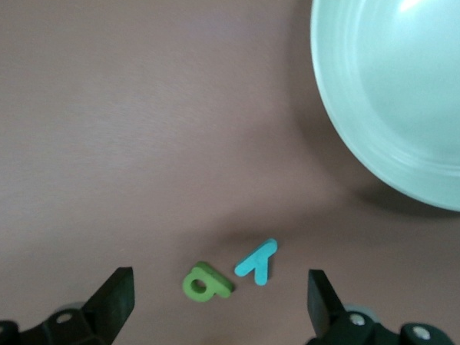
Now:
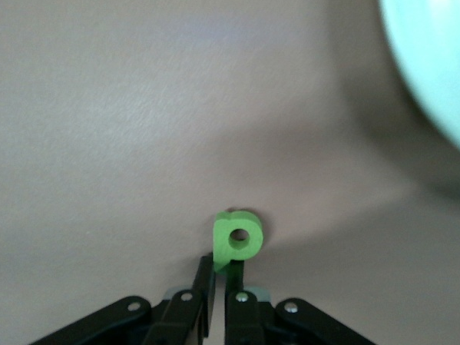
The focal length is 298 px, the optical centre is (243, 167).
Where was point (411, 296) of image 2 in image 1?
[367, 284]
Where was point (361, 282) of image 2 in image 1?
[329, 276]
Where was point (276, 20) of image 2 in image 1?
[249, 87]
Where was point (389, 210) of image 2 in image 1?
[345, 221]
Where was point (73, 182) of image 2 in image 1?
[107, 213]
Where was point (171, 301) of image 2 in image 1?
on the gripper
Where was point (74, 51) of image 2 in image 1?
[102, 117]
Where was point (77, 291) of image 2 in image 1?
hidden
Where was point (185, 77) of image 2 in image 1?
[186, 132]
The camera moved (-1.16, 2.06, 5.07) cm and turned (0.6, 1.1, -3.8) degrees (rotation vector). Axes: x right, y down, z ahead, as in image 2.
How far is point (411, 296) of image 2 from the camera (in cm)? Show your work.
In image 1: (367, 284)
Lens distortion: small
With the camera's turn undone = (367, 284) rotated by (-0.6, -1.1, 3.8) degrees = (353, 294)
Shift in x = 353 - 411 = -58 px
Pixels from centre = 353 - 243 = 110 px
Depth = (focal length × move right - pixels from centre × move ahead) / shift = (298 × (-1.16) - 110 × 5.07) / (-58) = (-345.68 - 557.7) / (-58) = -903.38 / (-58) = 15.6 cm
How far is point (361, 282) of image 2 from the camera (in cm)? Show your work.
In image 1: (329, 276)
Lens distortion: small
With the camera's turn undone = (329, 276) rotated by (-0.6, -1.1, 3.8) degrees = (316, 284)
Shift in x = 316 - 361 = -45 px
Pixels from centre = 316 - 243 = 73 px
Depth = (focal length × move right - pixels from centre × move ahead) / shift = (298 × (-1.16) - 73 × 5.07) / (-45) = (-345.68 - 370.11) / (-45) = -715.79 / (-45) = 15.9 cm
